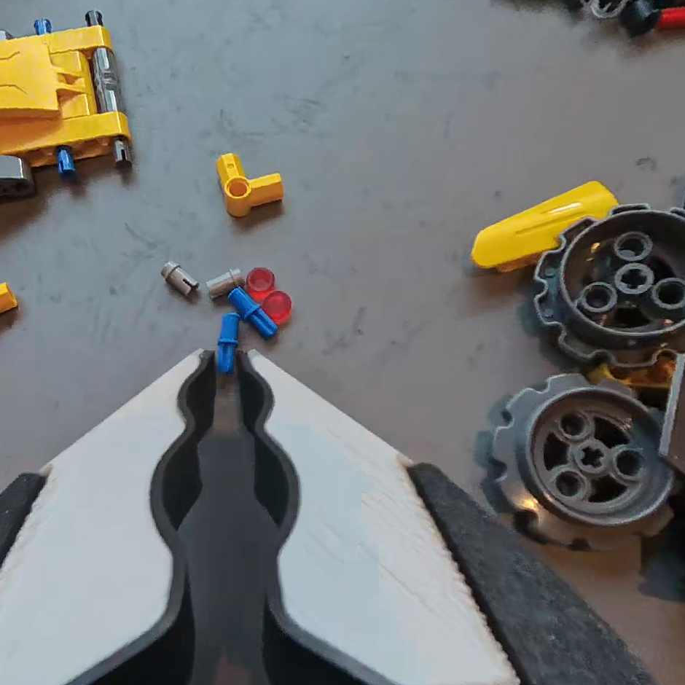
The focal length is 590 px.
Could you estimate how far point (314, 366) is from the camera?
0.506 ft

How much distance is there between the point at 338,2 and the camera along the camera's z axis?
0.197m

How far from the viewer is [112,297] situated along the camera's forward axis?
157 millimetres

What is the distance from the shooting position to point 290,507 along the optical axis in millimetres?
98

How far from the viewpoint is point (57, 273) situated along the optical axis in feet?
0.519

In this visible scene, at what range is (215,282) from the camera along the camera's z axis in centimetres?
15.6

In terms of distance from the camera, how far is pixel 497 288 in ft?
0.544

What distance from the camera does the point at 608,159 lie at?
7.17 inches

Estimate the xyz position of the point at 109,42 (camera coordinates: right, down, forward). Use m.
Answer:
(-0.072, -0.089, 0.180)

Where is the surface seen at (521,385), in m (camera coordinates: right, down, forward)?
(0.042, 0.012, 0.156)

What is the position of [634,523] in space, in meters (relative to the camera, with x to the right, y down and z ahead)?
(0.059, 0.039, 0.133)

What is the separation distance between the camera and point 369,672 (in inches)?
2.50
